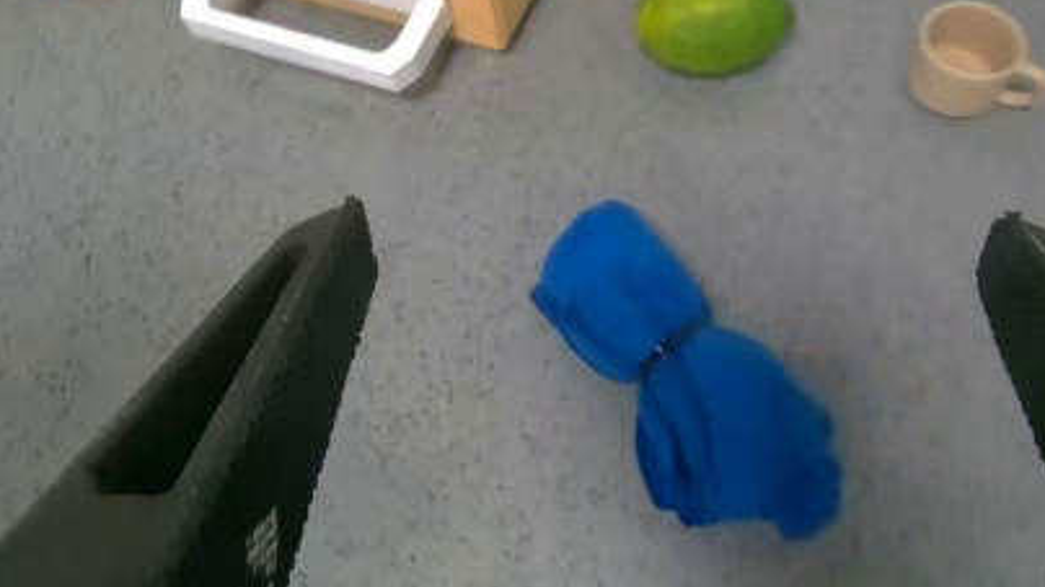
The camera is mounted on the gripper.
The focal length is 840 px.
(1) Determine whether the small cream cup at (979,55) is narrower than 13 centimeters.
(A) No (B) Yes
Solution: B
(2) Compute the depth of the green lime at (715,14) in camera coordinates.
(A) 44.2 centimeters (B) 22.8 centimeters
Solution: A
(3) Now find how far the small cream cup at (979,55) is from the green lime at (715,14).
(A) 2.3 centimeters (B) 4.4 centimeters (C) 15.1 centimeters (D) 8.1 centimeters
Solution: C
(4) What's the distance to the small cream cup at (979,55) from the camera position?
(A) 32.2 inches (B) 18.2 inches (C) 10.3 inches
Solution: B
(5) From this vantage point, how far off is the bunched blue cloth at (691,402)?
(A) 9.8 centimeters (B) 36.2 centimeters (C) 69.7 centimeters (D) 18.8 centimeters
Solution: B
